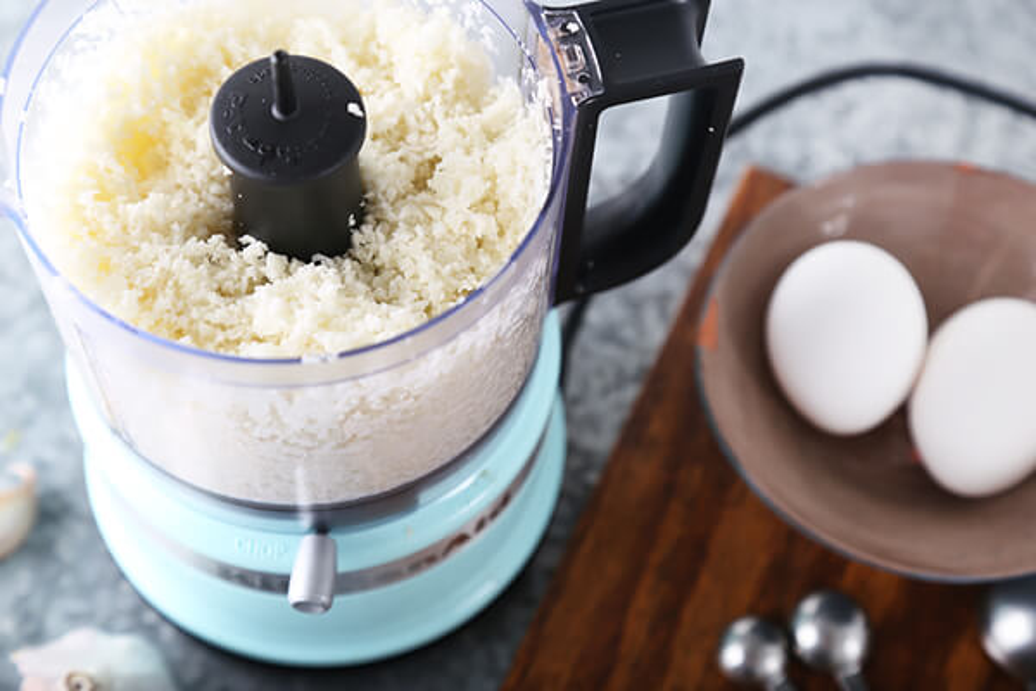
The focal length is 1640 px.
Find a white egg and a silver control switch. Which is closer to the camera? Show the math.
White egg: at (846, 335), depth ≈ 48.2 cm
Silver control switch: at (315, 576), depth ≈ 39.6 cm
Compare the depths: 39.6 < 48.2
Closer to the camera: silver control switch
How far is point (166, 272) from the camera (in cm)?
37.1
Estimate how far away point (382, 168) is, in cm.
38.8
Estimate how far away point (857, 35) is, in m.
0.611
